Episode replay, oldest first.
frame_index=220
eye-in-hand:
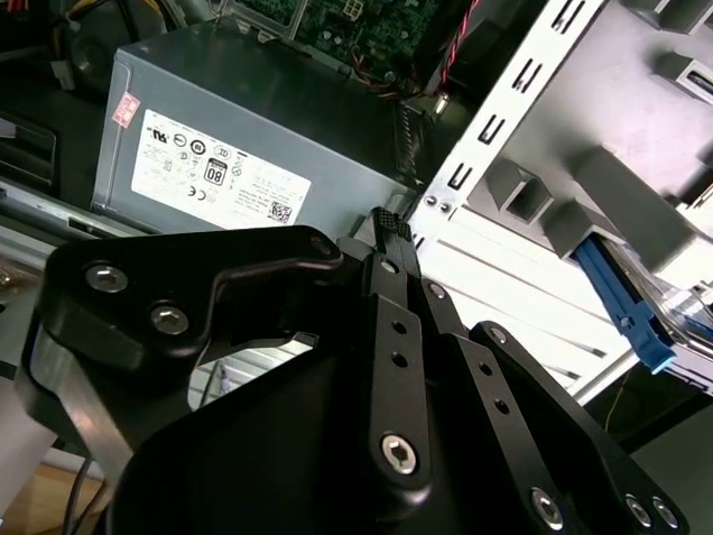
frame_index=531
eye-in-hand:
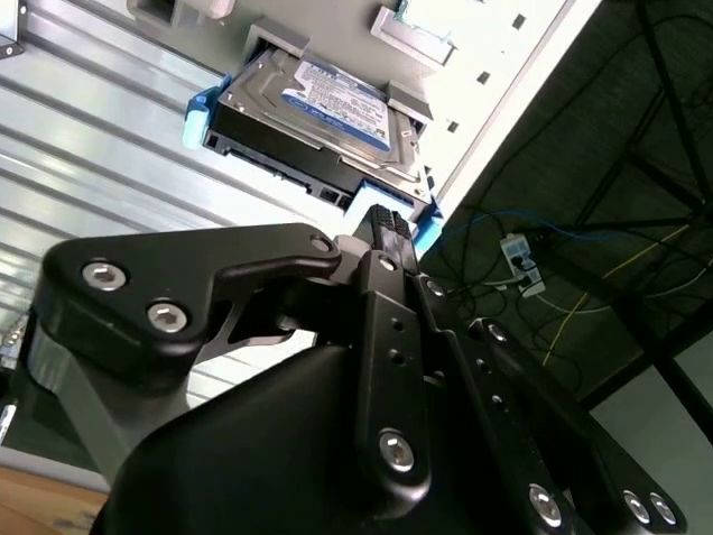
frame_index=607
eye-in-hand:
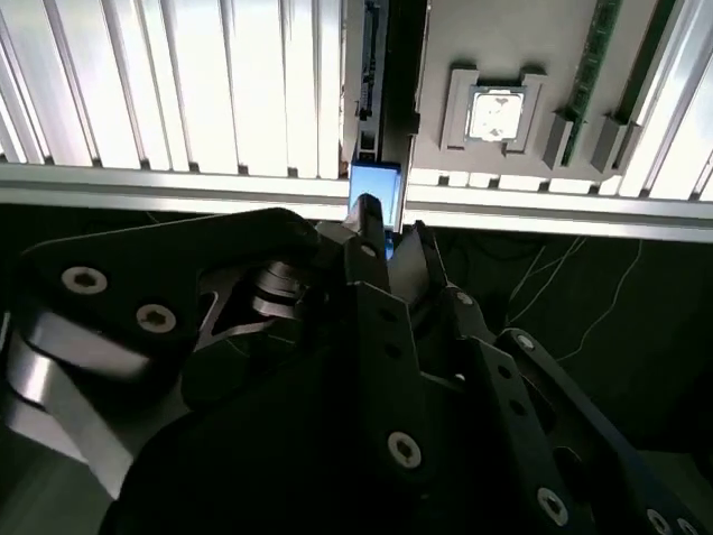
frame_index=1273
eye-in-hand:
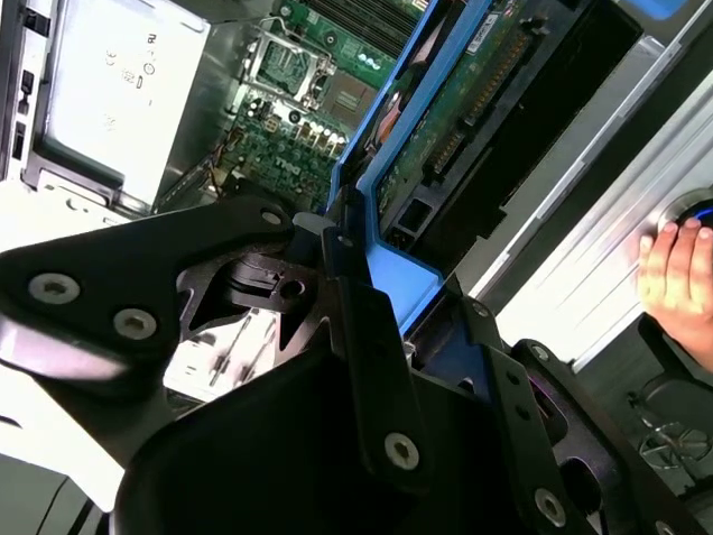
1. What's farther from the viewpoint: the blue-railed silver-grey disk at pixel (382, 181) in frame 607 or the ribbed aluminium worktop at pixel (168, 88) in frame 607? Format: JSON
{"result": "ribbed aluminium worktop"}
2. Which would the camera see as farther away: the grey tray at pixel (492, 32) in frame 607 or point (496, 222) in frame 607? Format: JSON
{"result": "point (496, 222) in frame 607"}
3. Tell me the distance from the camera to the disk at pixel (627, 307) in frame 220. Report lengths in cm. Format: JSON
{"result_cm": 28.5}
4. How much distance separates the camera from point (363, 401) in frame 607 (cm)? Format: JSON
{"result_cm": 6.9}
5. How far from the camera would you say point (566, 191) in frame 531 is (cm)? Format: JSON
{"result_cm": 124.0}
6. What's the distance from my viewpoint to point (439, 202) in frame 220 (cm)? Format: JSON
{"result_cm": 19.1}
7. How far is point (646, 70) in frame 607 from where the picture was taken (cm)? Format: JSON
{"result_cm": 27.9}
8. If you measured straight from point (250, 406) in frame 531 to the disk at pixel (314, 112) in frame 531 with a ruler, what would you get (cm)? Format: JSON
{"result_cm": 17.3}
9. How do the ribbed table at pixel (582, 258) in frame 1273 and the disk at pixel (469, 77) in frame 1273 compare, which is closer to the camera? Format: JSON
{"result": "disk"}
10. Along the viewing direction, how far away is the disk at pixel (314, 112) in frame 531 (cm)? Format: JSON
{"result_cm": 21.2}
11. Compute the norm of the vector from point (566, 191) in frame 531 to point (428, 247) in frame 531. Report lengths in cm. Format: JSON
{"result_cm": 119.7}
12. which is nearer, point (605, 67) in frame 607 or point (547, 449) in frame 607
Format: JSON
{"result": "point (547, 449) in frame 607"}
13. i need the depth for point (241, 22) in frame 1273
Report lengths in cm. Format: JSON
{"result_cm": 31.3}
